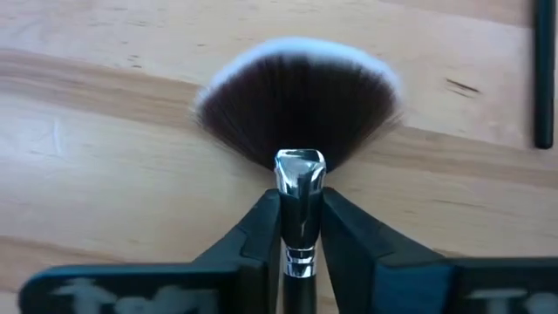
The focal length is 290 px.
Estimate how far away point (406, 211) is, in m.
0.105
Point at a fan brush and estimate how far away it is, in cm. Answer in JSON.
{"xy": [295, 104], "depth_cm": 10.4}
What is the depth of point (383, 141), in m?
0.104
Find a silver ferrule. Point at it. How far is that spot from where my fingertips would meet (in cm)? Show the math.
Where the fingertips would meet: at (304, 203), depth ≈ 10.9 cm
Silver ferrule: at (299, 162), depth ≈ 9.6 cm
Forward = object depth - fingertip depth = 9.6 - 10.9 = -1.3 cm
Right of the fingertips ≈ -0.3 cm
Down from the fingertips ≈ -1.6 cm
Distance = √(forward² + right² + down²) = √((-1.3)² + (-0.3)² + (-1.6)²) = 2.1 cm
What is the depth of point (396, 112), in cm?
10.4
